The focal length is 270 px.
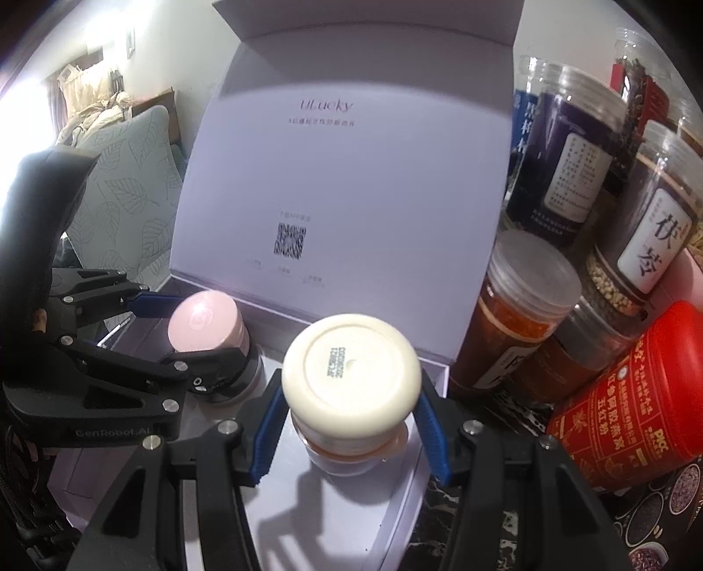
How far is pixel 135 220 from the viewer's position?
55.1 cm

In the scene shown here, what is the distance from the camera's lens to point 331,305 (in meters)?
0.154

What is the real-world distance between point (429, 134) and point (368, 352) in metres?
0.118

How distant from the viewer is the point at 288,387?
8.8 centimetres

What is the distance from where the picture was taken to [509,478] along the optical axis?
0.202 feet

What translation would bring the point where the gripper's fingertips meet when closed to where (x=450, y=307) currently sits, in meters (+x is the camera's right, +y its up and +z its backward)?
(0.052, 0.035, -0.007)

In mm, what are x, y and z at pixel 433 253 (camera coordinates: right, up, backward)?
(43, 26, -134)

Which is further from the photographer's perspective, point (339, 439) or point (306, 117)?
point (306, 117)

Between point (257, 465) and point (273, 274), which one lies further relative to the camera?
point (273, 274)

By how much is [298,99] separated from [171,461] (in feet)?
0.643

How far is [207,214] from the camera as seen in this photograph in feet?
0.544

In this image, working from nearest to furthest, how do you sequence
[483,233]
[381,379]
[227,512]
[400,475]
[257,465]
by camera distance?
[227,512], [257,465], [381,379], [483,233], [400,475]

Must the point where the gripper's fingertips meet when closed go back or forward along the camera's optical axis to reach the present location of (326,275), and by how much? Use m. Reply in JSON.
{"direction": "forward", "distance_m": 0.022}

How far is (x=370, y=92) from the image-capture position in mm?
124

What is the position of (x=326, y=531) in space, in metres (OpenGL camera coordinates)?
(-0.014, -0.143, -0.125)

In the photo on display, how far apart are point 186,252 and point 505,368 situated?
0.783ft

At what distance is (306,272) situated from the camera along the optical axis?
0.153 metres

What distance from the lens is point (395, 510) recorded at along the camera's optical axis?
0.119 metres

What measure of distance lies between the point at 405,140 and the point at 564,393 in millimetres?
207

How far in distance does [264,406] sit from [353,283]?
0.084 metres

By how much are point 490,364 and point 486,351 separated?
0.013 metres

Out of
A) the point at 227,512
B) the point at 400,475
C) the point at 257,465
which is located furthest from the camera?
the point at 400,475

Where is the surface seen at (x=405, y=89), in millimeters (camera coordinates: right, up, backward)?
(33, 125, -118)

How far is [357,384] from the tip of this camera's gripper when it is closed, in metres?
0.043

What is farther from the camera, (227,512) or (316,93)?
(316,93)

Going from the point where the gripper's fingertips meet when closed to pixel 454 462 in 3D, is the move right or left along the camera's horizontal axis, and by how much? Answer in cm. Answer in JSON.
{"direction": "right", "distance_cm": 2.9}

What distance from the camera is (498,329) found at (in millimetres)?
129
